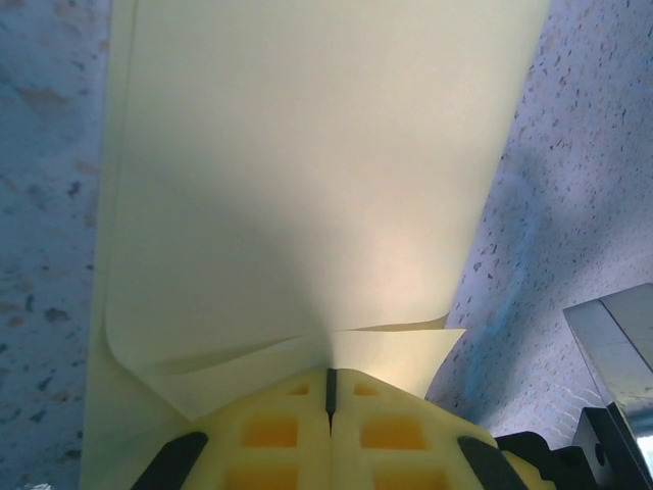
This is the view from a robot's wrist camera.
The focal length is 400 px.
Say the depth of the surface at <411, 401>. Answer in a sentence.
The distance between the lens and the surface at <411, 401> is 0.073 meters.
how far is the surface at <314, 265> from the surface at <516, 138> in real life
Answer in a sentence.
The actual distance between the surface at <516, 138> and the surface at <314, 265> is close to 0.077 meters.
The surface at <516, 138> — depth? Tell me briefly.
The surface at <516, 138> is at a depth of 0.117 meters.
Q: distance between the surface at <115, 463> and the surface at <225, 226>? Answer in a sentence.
The distance separating the surface at <115, 463> and the surface at <225, 226> is roughly 0.044 meters.
